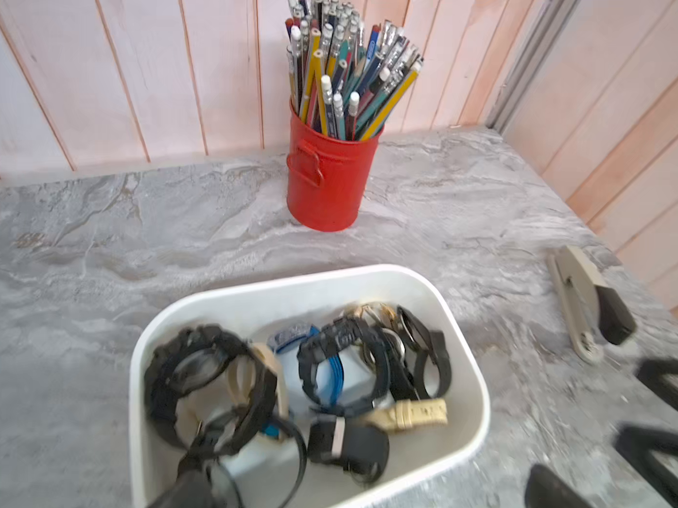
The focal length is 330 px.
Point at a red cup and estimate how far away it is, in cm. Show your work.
Pixel: (327, 164)
Endpoints: (287, 164), (365, 185)
Apparent span = √((365 − 287)² + (185 − 164)²) = 81 px
Physical span ≈ 8.2 cm
Depth = focal length × physical span ÷ apparent span = 330 × 8.2 ÷ 81 = 33.4 cm
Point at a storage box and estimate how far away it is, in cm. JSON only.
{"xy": [253, 308], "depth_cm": 26.7}
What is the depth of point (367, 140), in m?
0.303
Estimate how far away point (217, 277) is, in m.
0.325
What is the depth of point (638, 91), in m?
0.481
